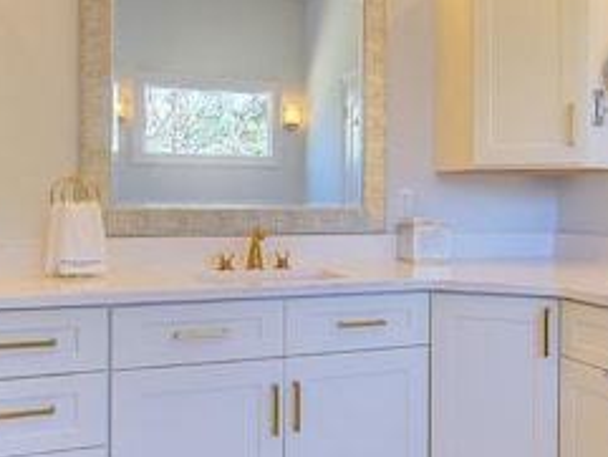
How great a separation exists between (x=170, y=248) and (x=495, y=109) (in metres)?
1.21

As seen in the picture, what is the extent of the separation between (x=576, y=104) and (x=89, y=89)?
1.58 metres

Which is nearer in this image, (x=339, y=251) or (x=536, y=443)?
(x=536, y=443)

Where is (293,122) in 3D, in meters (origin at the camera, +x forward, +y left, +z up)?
(2.47, 0.02, 0.38)

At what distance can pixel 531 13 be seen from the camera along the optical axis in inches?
89.0

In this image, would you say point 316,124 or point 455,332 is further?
point 316,124

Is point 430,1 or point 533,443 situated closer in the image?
point 533,443

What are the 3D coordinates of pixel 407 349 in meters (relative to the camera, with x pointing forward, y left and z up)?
(2.07, -0.32, -0.36)

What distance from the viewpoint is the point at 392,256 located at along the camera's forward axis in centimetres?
259

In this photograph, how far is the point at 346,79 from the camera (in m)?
2.53

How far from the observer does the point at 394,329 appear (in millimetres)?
2059

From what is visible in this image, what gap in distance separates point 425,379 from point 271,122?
1.03m

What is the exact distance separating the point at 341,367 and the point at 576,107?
115 cm

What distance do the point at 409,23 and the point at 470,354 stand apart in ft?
4.27

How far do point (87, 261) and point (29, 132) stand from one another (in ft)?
1.59

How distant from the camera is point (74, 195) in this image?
233 cm

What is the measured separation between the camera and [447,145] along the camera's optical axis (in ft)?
8.39

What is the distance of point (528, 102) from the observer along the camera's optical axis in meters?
2.28

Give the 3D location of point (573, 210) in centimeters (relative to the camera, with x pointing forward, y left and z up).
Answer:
(268, -111, 7)

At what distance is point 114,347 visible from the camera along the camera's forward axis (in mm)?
1863

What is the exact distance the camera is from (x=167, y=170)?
238 centimetres
